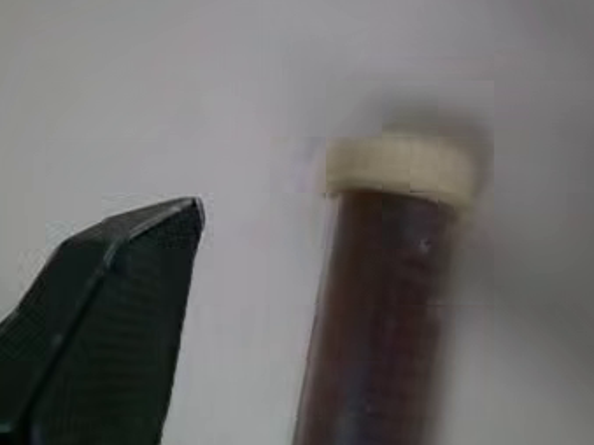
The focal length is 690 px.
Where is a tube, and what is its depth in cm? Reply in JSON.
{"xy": [382, 339], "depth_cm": 15.2}
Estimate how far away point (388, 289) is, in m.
0.15
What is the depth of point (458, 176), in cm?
16.1
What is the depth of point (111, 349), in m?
0.07
